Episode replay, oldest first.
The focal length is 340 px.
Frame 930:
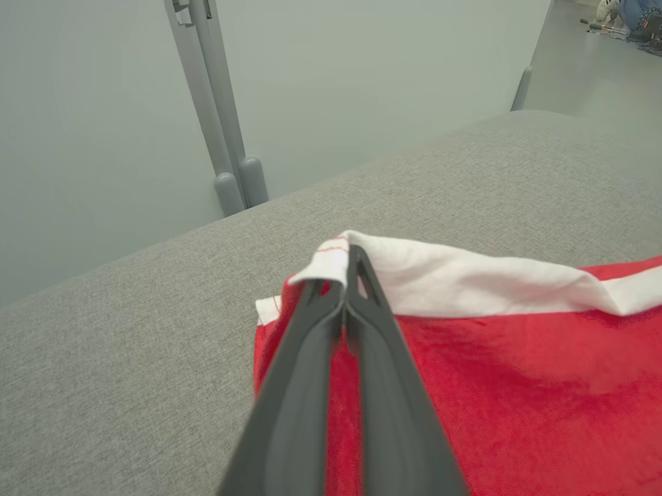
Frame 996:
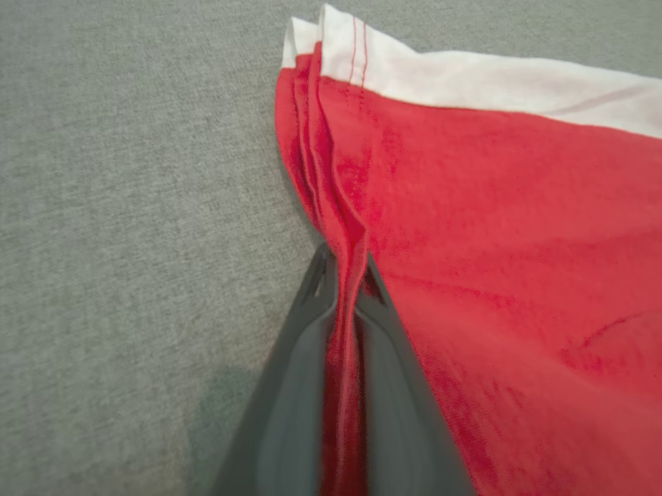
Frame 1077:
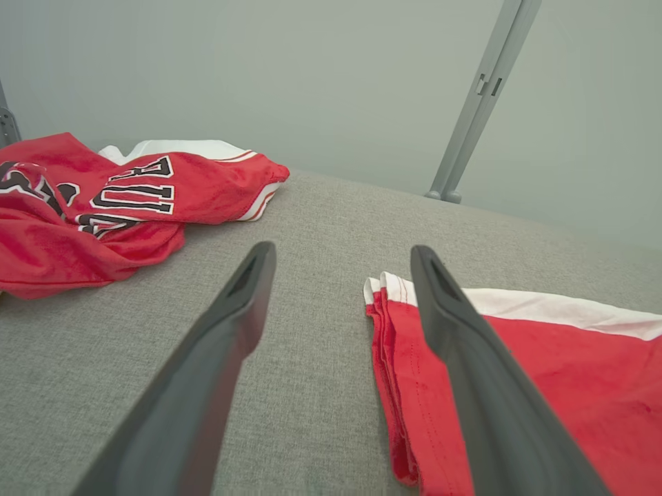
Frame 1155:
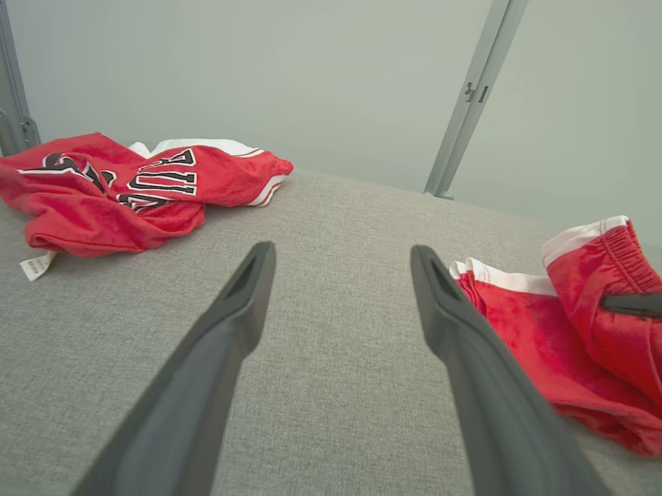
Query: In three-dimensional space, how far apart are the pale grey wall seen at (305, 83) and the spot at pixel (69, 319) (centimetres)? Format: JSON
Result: {"result_cm": 60.4}
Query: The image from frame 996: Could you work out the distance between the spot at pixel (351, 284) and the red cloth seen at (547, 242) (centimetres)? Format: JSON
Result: {"result_cm": 7.0}
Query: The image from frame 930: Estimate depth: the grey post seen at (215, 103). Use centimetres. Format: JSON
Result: {"result_cm": 49.6}
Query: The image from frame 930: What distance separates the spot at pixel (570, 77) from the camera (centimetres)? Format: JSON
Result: {"result_cm": 171.3}
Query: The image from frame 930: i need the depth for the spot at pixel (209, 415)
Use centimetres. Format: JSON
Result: {"result_cm": 16.8}
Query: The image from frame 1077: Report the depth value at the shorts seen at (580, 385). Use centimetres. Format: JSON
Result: {"result_cm": 21.4}
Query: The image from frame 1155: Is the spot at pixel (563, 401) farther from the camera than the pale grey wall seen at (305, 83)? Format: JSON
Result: {"result": false}
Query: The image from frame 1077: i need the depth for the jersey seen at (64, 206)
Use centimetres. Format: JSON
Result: {"result_cm": 22.2}
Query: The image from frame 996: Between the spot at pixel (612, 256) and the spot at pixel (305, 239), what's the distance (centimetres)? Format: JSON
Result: {"result_cm": 10.1}
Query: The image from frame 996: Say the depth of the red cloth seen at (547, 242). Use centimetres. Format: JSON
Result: {"result_cm": 10.8}
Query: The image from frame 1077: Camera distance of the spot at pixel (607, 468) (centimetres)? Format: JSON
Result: {"result_cm": 17.0}
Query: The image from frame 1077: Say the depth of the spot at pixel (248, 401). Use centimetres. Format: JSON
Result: {"result_cm": 18.6}
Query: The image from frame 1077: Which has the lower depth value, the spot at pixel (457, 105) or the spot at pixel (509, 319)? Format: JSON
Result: {"result": "spot at pixel (509, 319)"}
